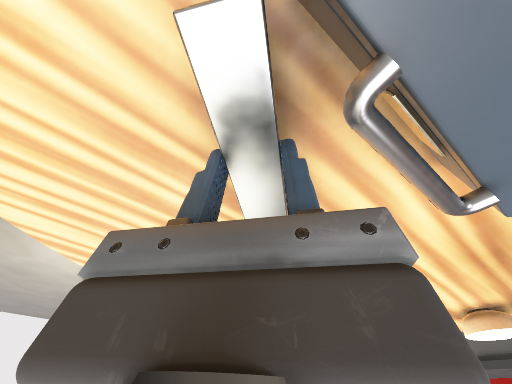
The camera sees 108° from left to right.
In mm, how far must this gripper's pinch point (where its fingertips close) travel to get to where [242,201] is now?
45

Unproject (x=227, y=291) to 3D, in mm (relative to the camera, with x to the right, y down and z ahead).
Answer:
(-8, 28, 52)

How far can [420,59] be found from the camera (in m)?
0.073

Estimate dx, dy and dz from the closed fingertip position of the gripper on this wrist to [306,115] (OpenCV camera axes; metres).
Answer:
(0.044, -0.033, 0.003)

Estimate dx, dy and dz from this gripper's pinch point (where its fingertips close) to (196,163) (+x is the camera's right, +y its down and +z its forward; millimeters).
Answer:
(-58, 1, 39)

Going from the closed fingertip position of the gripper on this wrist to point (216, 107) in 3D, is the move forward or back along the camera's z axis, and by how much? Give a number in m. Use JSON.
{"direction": "back", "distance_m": 0.035}

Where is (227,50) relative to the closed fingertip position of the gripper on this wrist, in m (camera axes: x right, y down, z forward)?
(-0.013, -0.043, -0.054)

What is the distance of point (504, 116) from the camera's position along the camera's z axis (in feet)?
0.281

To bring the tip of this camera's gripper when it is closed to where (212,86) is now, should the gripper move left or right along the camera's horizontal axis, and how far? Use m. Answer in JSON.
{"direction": "left", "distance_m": 0.023}

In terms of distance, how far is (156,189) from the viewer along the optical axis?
21.7cm

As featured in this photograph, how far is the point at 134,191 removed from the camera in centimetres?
22.0

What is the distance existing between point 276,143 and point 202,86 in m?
0.058

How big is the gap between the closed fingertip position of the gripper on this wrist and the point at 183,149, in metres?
0.074

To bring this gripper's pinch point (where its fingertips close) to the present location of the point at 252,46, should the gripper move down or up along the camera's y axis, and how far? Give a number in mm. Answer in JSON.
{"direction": "up", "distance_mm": 44}

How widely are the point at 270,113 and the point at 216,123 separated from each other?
36 mm

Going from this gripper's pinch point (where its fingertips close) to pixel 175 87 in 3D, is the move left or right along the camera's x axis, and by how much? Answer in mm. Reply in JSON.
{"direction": "left", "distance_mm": 60}

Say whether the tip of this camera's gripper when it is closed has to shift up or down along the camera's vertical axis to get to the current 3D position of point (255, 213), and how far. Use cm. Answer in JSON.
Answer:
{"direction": "down", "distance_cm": 5.1}

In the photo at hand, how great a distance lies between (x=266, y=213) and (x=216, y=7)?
0.145 meters

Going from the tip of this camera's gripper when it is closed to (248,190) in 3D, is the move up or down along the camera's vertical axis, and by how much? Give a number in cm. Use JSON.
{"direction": "down", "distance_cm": 2.9}

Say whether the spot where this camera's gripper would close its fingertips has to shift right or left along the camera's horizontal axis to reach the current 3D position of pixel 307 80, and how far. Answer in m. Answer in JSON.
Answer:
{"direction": "right", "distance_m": 0.040}
